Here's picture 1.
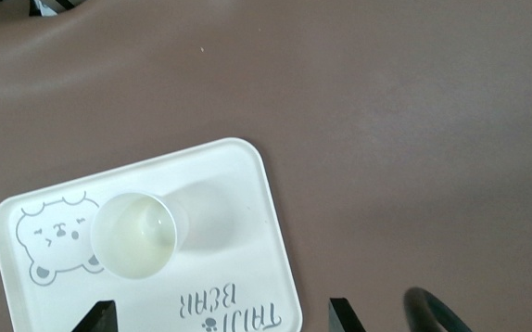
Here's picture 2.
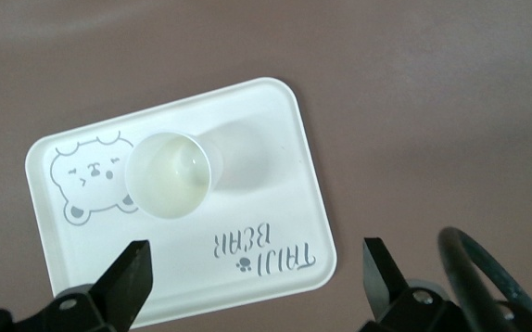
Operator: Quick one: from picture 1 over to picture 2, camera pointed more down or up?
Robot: down
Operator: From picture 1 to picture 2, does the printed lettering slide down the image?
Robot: no
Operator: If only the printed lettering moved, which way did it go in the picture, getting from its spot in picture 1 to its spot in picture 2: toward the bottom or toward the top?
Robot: toward the top
